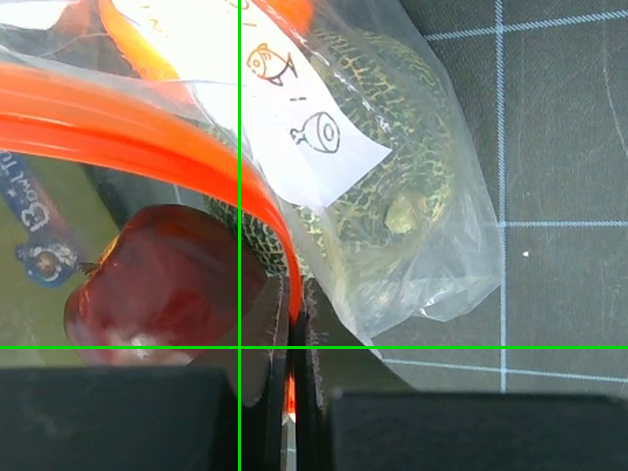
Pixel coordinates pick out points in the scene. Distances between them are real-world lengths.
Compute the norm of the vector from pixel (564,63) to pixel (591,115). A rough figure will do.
30 mm

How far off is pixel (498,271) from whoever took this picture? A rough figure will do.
325 mm

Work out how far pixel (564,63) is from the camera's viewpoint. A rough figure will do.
261 mm

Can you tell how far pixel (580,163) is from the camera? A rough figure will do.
282 mm

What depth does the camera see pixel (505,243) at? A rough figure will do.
316 mm

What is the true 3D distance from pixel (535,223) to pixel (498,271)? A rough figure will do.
38 mm

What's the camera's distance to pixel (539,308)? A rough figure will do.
330 mm

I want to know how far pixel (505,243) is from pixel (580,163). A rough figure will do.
61 mm

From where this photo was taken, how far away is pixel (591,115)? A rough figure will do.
269 mm

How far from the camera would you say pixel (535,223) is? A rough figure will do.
305 mm

